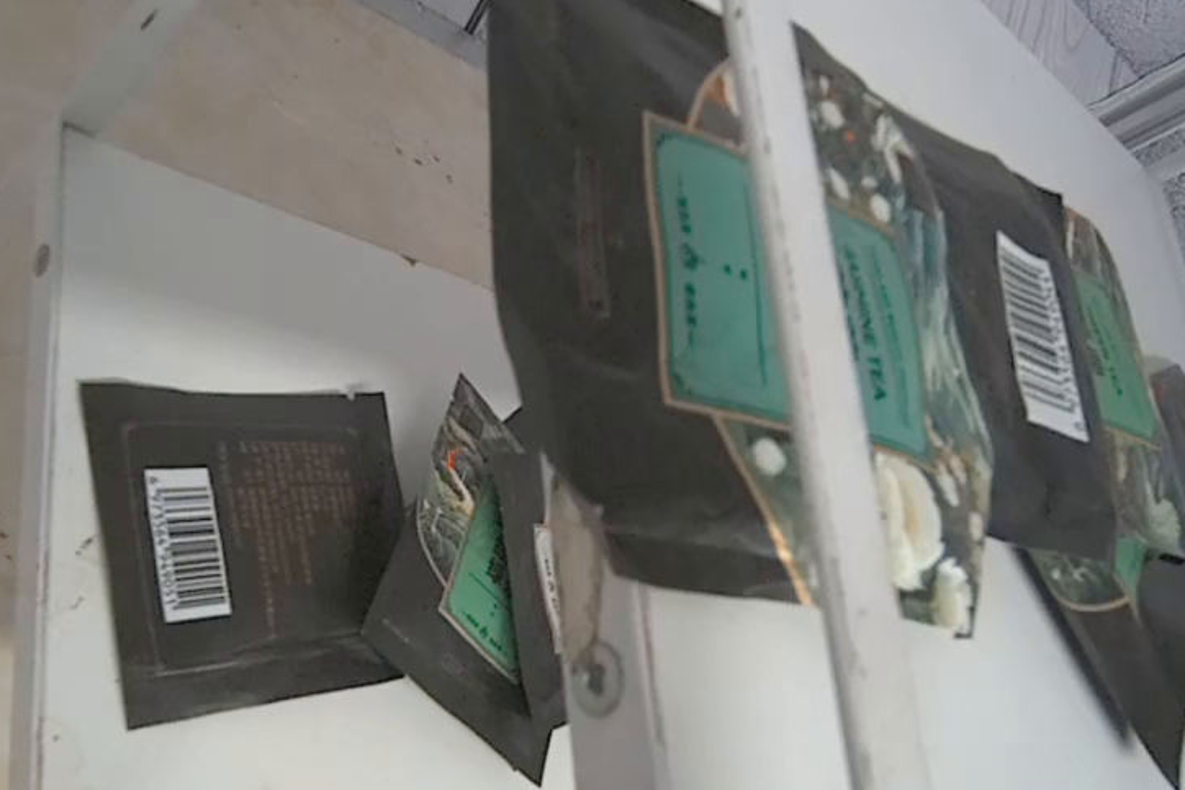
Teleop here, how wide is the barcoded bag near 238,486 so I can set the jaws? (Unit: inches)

I'd put it at 3.2 inches.

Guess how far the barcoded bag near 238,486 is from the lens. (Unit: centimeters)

Approximately 28.3 centimeters.

